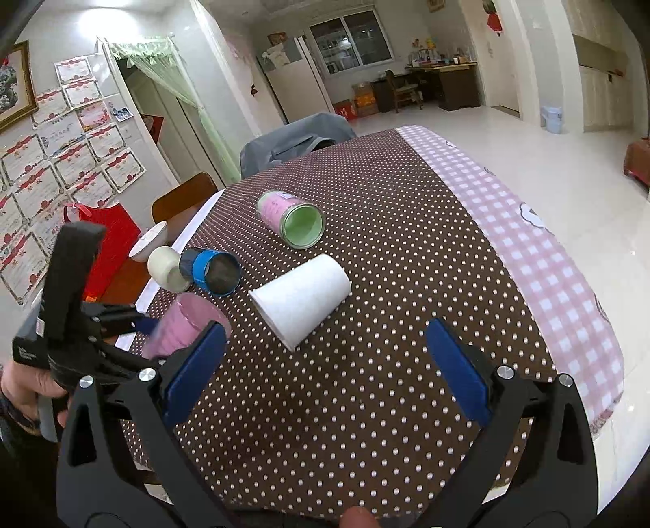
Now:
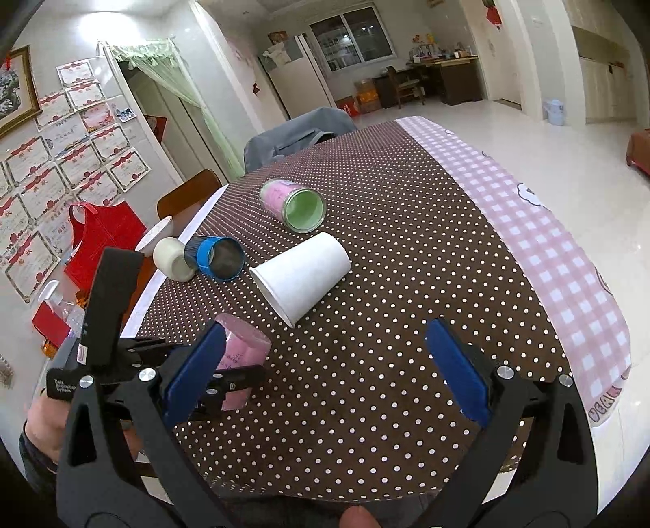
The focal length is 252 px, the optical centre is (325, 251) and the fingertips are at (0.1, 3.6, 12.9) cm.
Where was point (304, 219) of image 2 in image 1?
[303, 235]
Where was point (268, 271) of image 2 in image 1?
[266, 293]
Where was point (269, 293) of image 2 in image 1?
[267, 317]
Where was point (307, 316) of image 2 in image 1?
[306, 339]
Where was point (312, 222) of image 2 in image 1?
[310, 238]
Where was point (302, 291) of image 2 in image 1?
[302, 316]
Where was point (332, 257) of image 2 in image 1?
[332, 280]
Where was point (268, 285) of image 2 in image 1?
[266, 309]
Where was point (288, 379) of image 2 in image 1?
[288, 403]
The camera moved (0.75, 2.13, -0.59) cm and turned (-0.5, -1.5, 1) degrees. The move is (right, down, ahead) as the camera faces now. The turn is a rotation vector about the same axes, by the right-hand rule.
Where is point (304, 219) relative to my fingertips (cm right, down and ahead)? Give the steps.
Match in image 1: (303, 235)
Lens distortion: small
With the camera's turn undone = (303, 235) rotated by (0.5, 1.5, -1) degrees = (309, 233)
Disparity in y = 233 - 219 = 14 px
Pixels from centre = 233 - 251 = -18 px
Depth = (focal length * move down - pixels from centre * move ahead) / disparity = (252 * 2.13 - (-18) * (-0.59)) / 14 = (536.76 - 10.62) / 14 = 526.14 / 14 = 37.6 cm
Right of the camera = (x - centre x) * depth / focal length = (304 - 325) * 37.6 / 252 = -3.1 cm
Down from the camera = (y - centre y) * depth / focal length = (219 - 251) * 37.6 / 252 = -4.8 cm
Offset = (right, down, depth) - fingertips = (-3.1, -4.8, 37.6) - (0.1, 3.6, 12.9) = (-3.2, -8.4, 24.7) cm
Would the fingertips close on that exact spot? no
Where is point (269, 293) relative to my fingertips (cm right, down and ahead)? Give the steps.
Match in image 1: (267, 317)
Lens distortion: too large to triangulate
Depth ≈ 28.0 cm
Right of the camera ≈ -6.5 cm
Down from the camera ≈ 4.8 cm
Offset = (right, down, depth) - fingertips = (-6.5, 4.8, 28.0) - (0.1, 3.6, 12.9) = (-6.6, 1.2, 15.1) cm
Would the fingertips close on that exact spot? no
